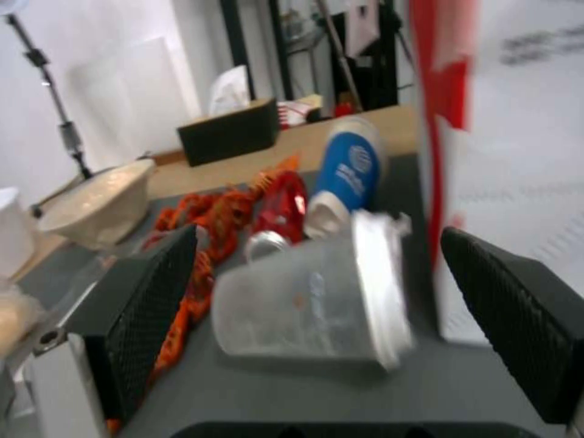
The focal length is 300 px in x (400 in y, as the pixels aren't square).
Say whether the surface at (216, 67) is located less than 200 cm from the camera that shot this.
yes

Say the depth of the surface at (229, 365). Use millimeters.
276 mm

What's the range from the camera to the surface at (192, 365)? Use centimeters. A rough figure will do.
29 cm

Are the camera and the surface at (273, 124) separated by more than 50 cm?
yes

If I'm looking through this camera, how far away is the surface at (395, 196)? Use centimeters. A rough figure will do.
41 cm

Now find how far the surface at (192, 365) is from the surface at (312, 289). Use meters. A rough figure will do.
0.15 m

